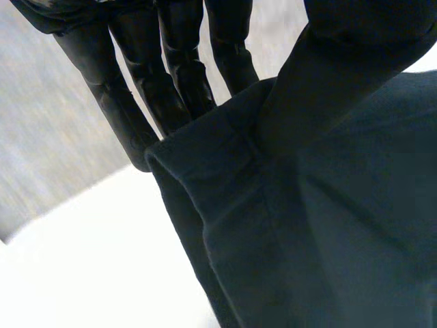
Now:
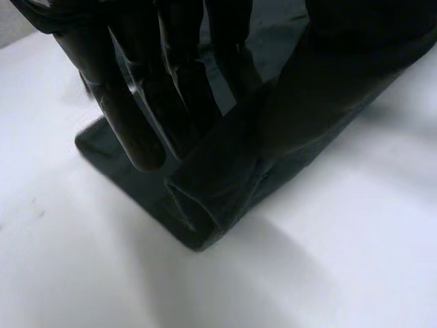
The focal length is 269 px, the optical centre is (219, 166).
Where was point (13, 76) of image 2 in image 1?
[153, 187]
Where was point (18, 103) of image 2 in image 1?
[159, 217]
